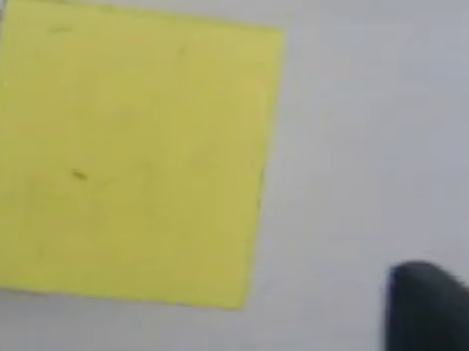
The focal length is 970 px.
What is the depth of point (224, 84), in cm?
20.9
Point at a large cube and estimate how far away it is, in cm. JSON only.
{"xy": [129, 117], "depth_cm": 20.6}
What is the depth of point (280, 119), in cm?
27.2
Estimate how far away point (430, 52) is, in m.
0.278
